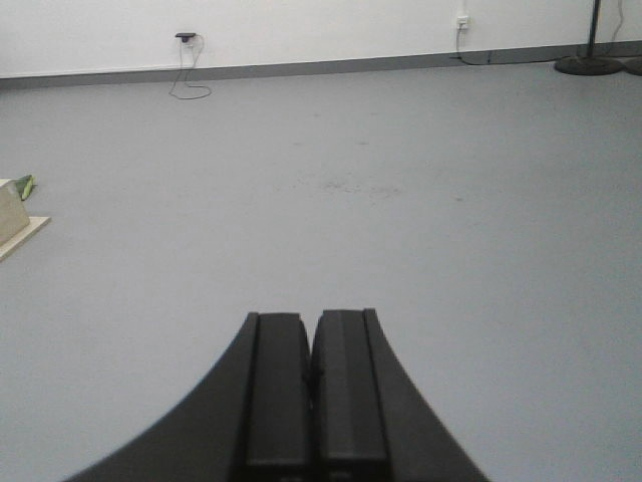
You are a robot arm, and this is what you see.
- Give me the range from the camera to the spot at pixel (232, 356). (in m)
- about 0.13 meters
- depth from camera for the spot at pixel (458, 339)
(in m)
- about 1.31 meters
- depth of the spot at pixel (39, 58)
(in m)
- about 4.14 meters
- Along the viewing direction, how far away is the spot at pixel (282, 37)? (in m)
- about 3.72 meters
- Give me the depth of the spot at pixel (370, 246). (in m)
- about 1.72 meters
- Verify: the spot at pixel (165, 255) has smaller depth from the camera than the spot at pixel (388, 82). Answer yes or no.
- yes
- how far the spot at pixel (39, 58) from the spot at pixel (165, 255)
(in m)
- about 3.25 meters
